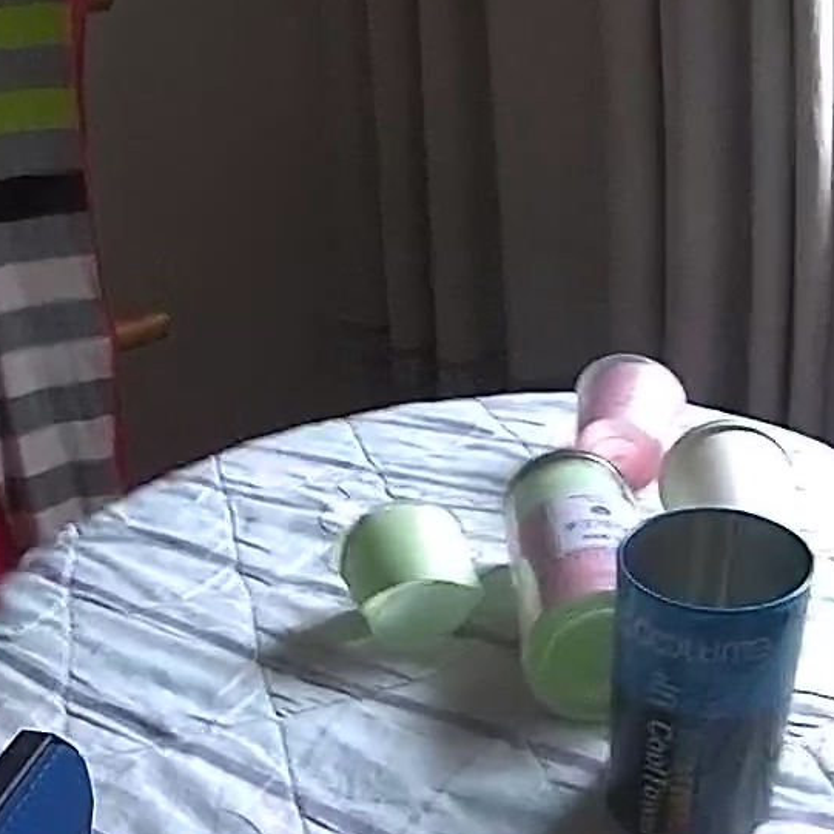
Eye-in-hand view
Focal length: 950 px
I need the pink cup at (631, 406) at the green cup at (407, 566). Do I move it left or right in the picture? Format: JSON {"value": "left"}
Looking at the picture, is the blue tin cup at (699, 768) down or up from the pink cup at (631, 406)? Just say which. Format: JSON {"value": "down"}
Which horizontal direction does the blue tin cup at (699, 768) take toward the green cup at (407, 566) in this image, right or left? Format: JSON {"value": "left"}
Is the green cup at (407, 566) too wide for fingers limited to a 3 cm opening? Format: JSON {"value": true}
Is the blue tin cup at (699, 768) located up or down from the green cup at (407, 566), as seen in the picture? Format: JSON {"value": "down"}
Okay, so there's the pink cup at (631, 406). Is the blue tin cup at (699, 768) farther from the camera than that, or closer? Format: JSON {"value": "closer"}
